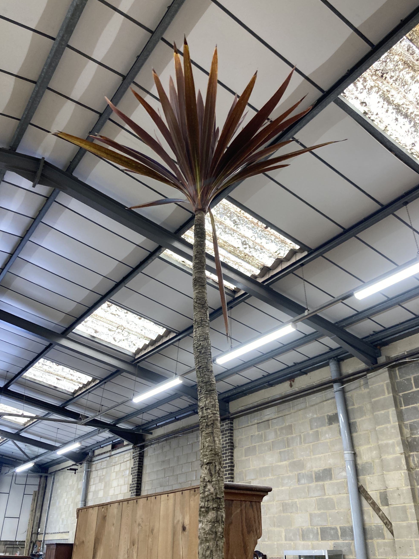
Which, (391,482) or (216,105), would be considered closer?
(216,105)

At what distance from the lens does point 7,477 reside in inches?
663

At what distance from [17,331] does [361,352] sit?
599 cm

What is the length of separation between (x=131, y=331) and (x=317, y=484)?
154 inches

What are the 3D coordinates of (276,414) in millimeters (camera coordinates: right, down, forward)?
(1211, 2427, 8108)

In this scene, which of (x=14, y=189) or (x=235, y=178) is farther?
(x=14, y=189)

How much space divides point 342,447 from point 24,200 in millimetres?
5661

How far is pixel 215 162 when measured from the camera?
1854 mm

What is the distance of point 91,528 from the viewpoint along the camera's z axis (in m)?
3.33

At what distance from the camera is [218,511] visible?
52.6 inches

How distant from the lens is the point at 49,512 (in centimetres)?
1573

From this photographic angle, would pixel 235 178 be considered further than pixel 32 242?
No

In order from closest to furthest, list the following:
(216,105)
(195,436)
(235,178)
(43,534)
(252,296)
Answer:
(235,178) < (216,105) < (252,296) < (195,436) < (43,534)

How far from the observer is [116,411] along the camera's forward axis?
36.8ft

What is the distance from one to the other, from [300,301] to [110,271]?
8.86 ft

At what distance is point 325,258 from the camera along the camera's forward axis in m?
5.44

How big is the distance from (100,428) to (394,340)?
7.57 m

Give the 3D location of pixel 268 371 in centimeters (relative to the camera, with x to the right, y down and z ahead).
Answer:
(108, 167, 823)

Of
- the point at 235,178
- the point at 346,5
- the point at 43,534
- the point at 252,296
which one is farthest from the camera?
the point at 43,534

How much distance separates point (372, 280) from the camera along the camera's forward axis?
182 inches

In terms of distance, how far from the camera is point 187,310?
6884mm

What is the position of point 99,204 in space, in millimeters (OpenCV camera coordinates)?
(-1217, -837, 4982)

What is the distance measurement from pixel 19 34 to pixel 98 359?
5734mm
